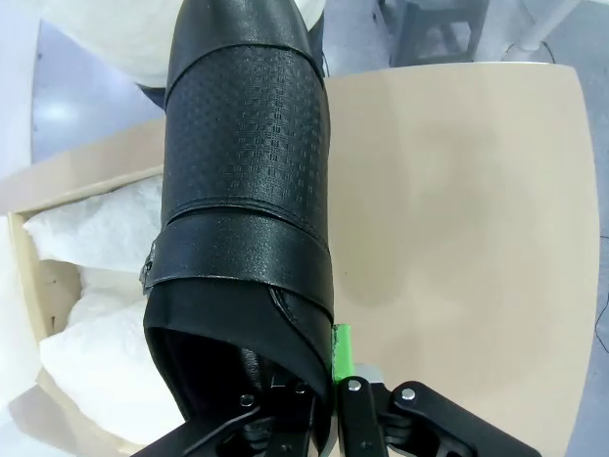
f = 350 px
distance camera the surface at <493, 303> 0.366 m.
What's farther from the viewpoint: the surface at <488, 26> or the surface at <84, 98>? The surface at <84, 98>.
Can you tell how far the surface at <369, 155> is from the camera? 0.378 m.
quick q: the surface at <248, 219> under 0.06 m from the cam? No.
